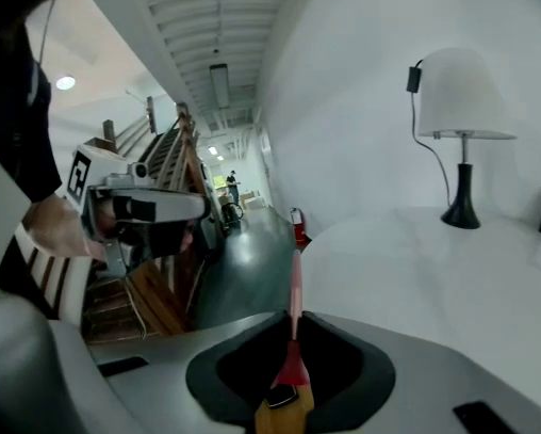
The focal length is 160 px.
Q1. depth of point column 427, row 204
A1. Roughly 42.6 cm.

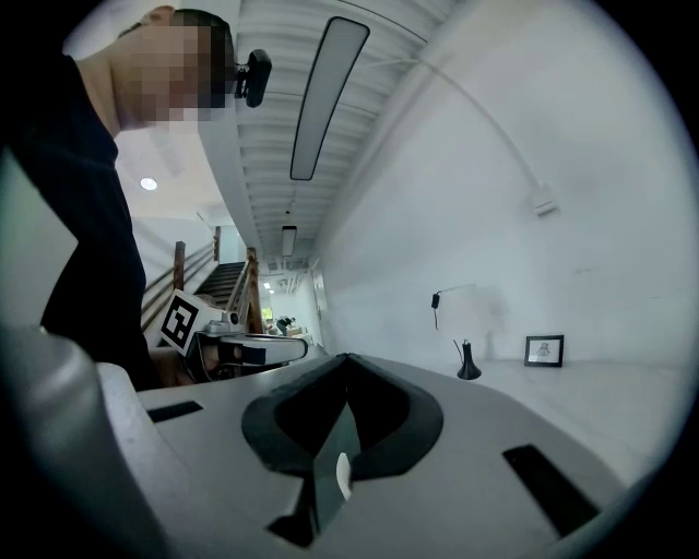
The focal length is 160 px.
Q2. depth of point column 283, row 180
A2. Roughly 171.3 cm.

